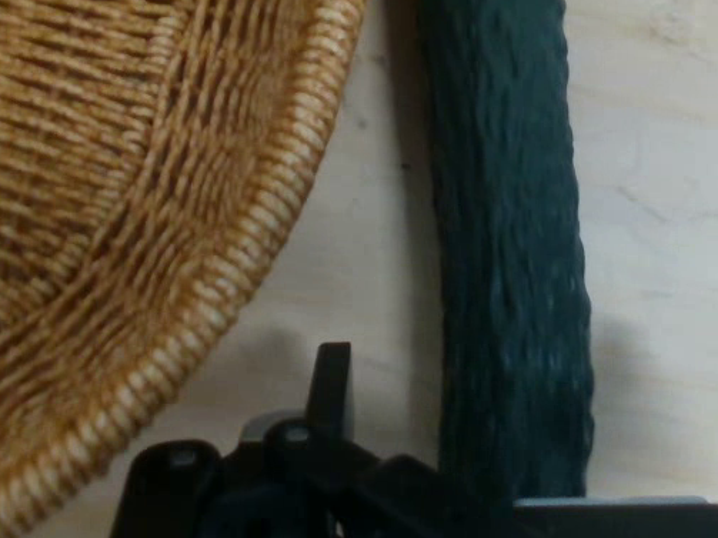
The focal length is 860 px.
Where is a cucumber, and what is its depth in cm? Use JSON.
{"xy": [507, 181], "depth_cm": 20.3}
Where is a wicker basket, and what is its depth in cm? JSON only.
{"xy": [113, 181], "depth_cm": 21.3}
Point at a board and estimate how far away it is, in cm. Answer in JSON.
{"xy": [713, 140], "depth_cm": 24.9}
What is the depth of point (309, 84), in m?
0.154
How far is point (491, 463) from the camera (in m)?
0.191
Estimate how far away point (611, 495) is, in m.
0.223
